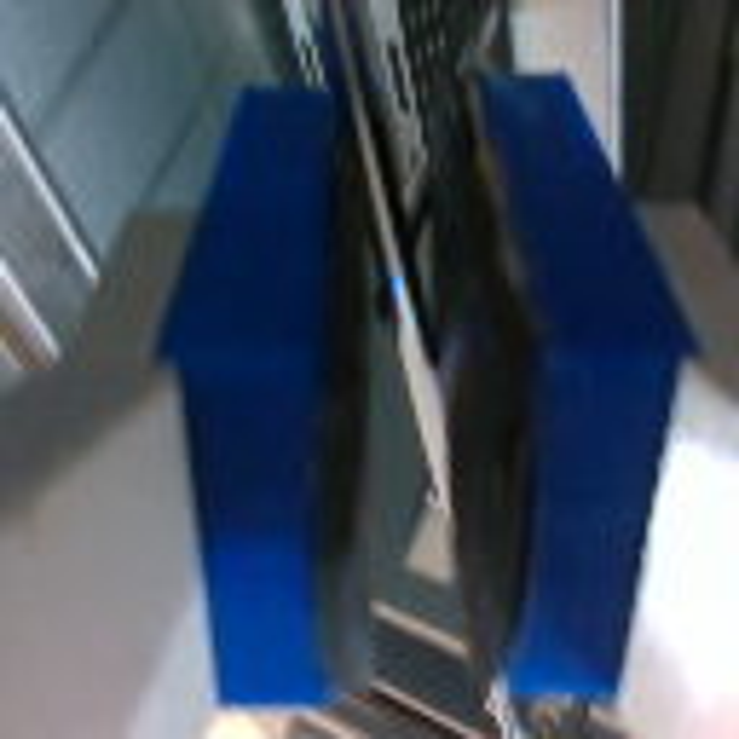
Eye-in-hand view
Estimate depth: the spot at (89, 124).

14.5cm

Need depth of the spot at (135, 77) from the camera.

15.4cm

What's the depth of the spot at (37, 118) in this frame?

13.7cm

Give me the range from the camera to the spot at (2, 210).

11.7cm

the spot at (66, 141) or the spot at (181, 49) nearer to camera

the spot at (66, 141)

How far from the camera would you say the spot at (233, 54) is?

17.6cm

